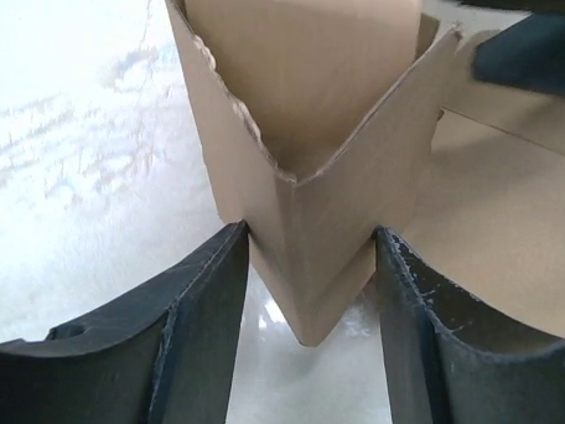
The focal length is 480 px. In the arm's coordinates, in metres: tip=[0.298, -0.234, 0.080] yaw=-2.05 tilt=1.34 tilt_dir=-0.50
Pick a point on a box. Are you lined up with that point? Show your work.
Box: at (319, 17)
Where the gripper would land if lowered vertically: (312, 237)
Error right in the image ≈ -0.002 m
Error up in the image ≈ 0.034 m
Image right, in the arm's axes = (cos(yaw), sin(yaw)) = (cos(-2.05), sin(-2.05)) = (-0.461, -0.887)
Image up, in the arm's axes = (-sin(yaw), cos(yaw)) = (0.887, -0.461)
Move = error right × image right + error up × image up = -0.002 × (-0.461, -0.887) + 0.034 × (0.887, -0.461) = (0.031, -0.014) m
Target = tip + move = (0.298, -0.234) + (0.031, -0.014) = (0.329, -0.248) m
Length of the move = √(0.031² + (-0.014)²) = 0.034 m
Lined up (within 0.02 m)? 0.034 ≥ 0.02, so no
